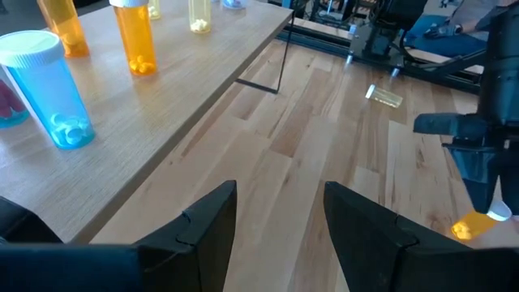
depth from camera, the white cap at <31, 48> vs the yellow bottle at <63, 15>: closer
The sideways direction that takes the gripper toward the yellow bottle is left.
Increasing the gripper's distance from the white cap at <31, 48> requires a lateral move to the right.
